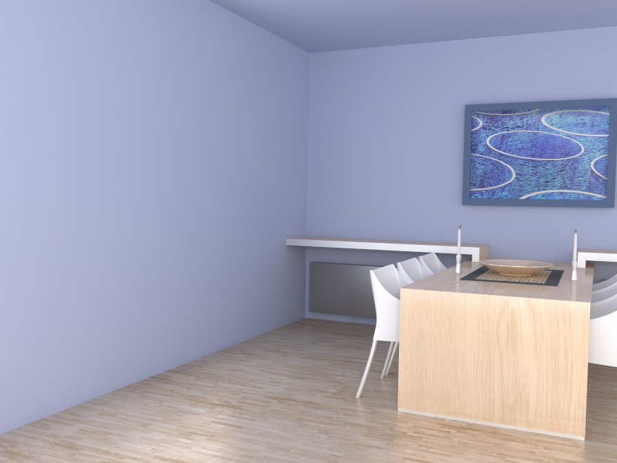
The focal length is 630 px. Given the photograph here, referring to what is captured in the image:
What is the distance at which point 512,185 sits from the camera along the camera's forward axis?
5.47 m

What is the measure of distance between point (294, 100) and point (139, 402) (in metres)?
3.38

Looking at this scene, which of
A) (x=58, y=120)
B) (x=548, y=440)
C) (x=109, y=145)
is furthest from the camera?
(x=109, y=145)

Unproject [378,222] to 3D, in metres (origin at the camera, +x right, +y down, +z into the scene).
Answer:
(0.68, -0.09, 6.08)

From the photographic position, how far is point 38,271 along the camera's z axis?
11.1 ft

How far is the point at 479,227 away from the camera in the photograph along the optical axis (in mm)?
5676

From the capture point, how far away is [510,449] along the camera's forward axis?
3071 mm

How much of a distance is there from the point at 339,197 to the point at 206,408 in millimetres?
3084

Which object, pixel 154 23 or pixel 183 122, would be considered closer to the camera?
pixel 154 23

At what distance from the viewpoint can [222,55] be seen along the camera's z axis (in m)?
4.91

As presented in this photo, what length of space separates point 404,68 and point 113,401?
3.95 m

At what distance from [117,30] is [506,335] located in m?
2.91

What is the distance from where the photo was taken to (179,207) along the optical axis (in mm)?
4482

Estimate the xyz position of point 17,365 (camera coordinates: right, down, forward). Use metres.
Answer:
(-1.51, 0.70, 3.28)

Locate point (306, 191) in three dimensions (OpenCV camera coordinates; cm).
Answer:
(-2, -41, 639)

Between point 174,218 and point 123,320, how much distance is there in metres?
0.83

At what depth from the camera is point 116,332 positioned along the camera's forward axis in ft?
12.9

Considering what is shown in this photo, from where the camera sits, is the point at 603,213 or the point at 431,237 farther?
the point at 431,237

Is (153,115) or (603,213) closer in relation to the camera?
(153,115)

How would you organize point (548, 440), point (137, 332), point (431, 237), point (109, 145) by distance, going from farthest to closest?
point (431, 237) → point (137, 332) → point (109, 145) → point (548, 440)

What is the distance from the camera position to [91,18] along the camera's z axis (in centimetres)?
366

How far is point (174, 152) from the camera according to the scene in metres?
4.40

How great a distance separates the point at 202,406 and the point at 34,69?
6.80ft
